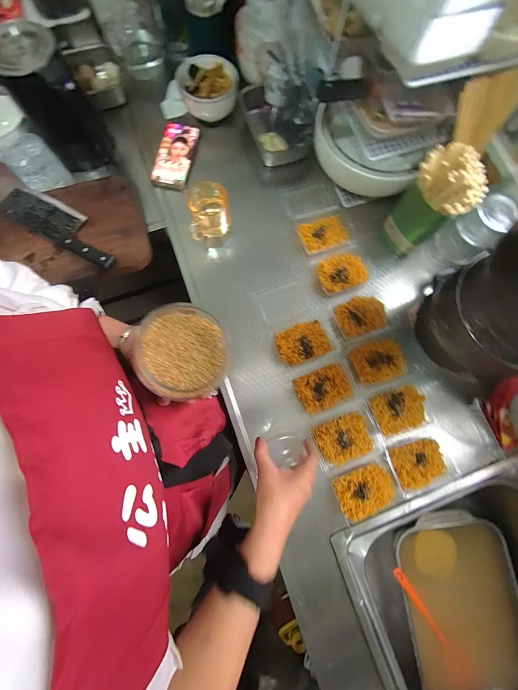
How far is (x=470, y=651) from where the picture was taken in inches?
22.29

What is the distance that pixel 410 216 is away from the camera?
20.86 inches

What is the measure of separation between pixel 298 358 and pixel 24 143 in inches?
27.11

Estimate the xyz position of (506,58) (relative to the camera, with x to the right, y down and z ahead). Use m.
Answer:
(0.348, -0.402, 0.384)

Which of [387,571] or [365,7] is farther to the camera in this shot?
[387,571]

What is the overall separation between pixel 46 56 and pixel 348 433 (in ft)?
2.706

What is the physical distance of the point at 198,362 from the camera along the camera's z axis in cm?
28.7

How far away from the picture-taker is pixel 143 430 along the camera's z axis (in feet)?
0.834

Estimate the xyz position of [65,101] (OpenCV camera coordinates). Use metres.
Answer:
(-0.339, -0.427, 0.479)

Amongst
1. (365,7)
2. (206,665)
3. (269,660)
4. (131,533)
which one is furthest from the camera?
(269,660)

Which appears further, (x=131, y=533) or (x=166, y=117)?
(x=166, y=117)

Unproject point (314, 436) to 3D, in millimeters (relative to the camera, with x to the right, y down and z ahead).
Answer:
(99, 165, 491)

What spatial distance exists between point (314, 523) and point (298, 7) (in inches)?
72.01

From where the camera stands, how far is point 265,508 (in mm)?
312

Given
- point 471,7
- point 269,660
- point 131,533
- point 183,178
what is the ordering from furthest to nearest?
1. point 269,660
2. point 183,178
3. point 471,7
4. point 131,533

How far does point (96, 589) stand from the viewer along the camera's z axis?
161 mm

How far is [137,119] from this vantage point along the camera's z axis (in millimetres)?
666

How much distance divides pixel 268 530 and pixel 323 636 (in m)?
1.267

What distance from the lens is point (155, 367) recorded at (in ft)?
0.907

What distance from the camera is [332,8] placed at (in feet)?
1.649

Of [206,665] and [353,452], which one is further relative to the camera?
[353,452]

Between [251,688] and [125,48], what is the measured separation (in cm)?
195.8

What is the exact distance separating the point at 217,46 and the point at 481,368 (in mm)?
875
